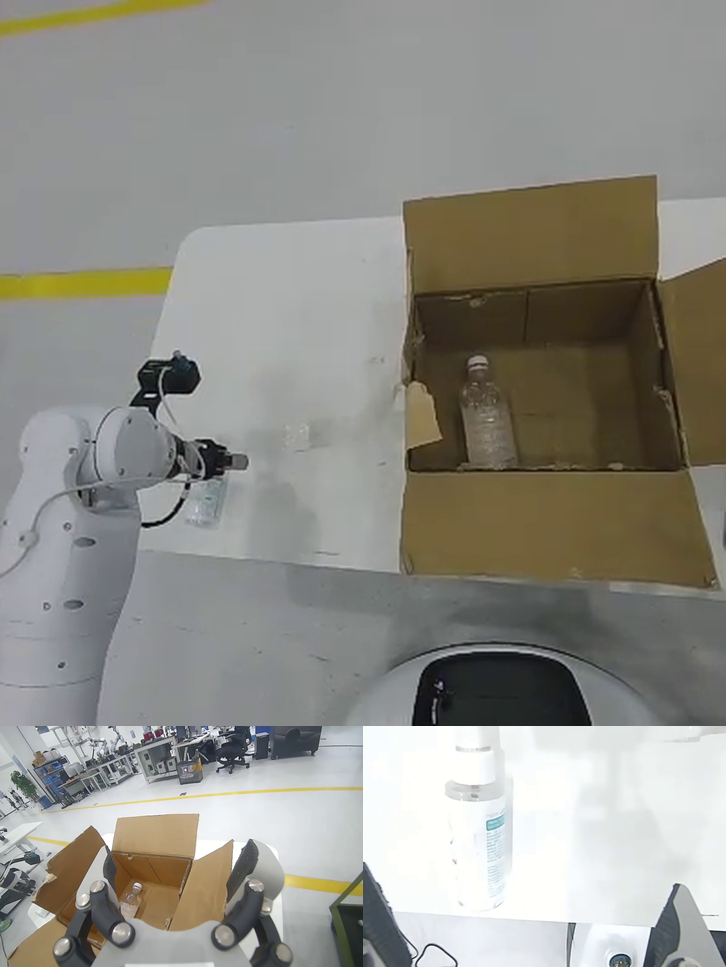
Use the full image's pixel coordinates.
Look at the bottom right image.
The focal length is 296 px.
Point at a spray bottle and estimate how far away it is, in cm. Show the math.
Location: (478, 809)
Opposite edges: (446, 807), (504, 802)
Size in pixels = √((504 - 446)² + (807 - 802)²) = 58 px
Actual size ≈ 3.7 cm
Depth = focal length × actual size / size in pixels = 296 × 3.7 / 58 = 18.9 cm
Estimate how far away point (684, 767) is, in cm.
19.6
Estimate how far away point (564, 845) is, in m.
0.23
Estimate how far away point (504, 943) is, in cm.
112.8
